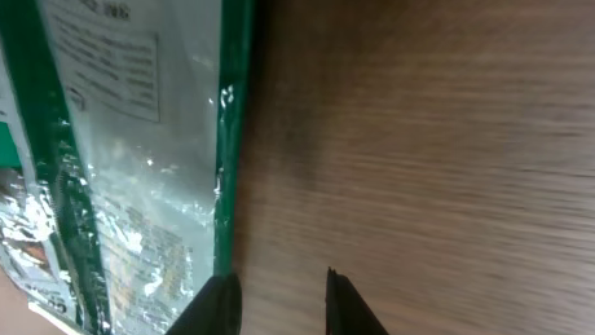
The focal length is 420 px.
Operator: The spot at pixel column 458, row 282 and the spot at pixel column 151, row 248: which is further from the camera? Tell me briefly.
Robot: The more distant is the spot at pixel column 151, row 248.
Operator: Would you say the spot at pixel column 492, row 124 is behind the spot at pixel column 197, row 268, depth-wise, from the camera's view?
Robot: No
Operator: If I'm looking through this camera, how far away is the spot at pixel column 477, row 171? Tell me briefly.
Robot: The spot at pixel column 477, row 171 sits about 3.7 inches away.
